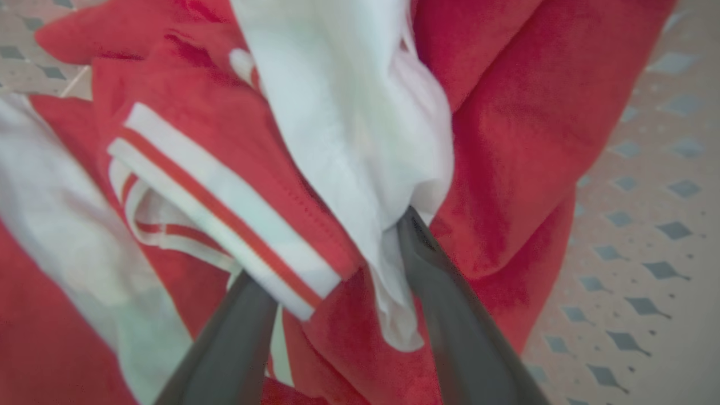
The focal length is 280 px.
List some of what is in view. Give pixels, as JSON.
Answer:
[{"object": "striped hem", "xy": [222, 206]}]

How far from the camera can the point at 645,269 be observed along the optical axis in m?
0.080

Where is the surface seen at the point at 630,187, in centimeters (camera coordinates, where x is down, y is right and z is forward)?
(-0.5, 8.8, 8.7)

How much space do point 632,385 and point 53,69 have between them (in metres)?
0.228

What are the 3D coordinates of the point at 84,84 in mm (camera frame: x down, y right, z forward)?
(-52, -123, 115)

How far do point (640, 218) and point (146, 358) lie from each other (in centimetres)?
16.8

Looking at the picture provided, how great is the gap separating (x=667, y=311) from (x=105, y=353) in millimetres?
173

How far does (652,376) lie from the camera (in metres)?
0.069

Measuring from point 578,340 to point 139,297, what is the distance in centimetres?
14.7

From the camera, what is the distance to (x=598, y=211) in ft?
0.310

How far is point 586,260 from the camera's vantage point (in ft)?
0.308

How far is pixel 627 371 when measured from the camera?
0.241 ft

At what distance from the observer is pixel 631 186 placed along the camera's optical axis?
0.284ft

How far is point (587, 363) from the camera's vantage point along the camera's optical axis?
8.2 centimetres

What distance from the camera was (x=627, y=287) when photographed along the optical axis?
0.082m
